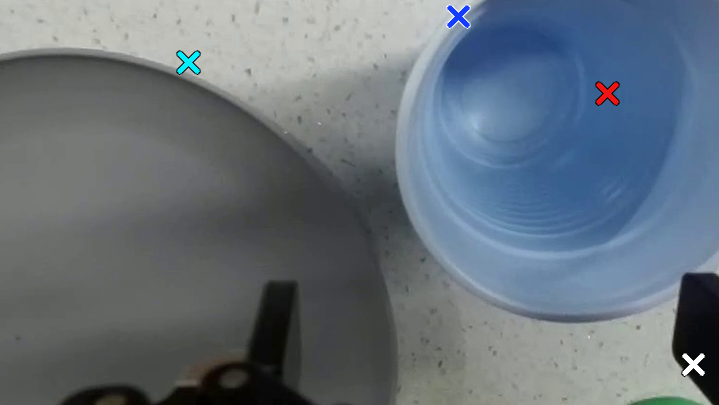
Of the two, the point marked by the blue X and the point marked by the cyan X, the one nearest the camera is the point marked by the blue X.
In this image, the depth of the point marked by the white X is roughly 6.0 inches.
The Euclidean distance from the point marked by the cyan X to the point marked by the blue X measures 6.1 inches.
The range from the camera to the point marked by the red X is 10.5 inches.
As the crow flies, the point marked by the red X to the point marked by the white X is 5.5 inches.
